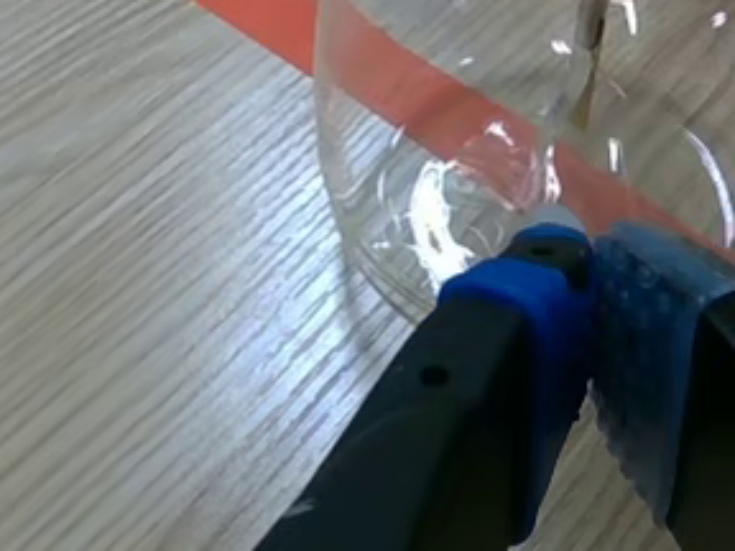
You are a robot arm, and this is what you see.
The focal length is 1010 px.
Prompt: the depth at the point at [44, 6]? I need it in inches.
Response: 9.8 in

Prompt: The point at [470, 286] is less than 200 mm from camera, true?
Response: yes

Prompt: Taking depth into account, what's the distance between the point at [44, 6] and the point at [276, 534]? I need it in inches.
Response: 8.1 in

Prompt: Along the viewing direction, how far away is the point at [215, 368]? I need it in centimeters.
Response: 19.4 cm

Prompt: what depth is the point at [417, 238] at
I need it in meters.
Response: 0.187 m

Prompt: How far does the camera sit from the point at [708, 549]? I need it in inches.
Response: 4.0 in

